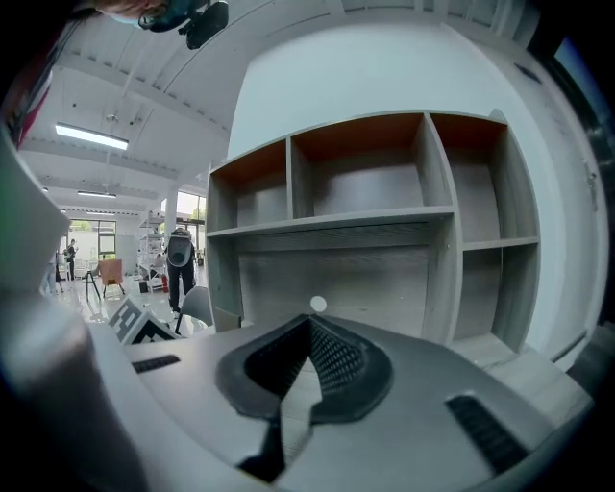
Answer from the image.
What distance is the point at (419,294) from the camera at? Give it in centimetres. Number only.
29.8
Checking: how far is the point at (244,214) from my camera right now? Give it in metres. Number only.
0.494
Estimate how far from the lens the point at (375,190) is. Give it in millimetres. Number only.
331
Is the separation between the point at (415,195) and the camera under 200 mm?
No.
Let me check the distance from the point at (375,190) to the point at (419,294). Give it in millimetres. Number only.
281
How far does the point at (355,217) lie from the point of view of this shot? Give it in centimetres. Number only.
23.2
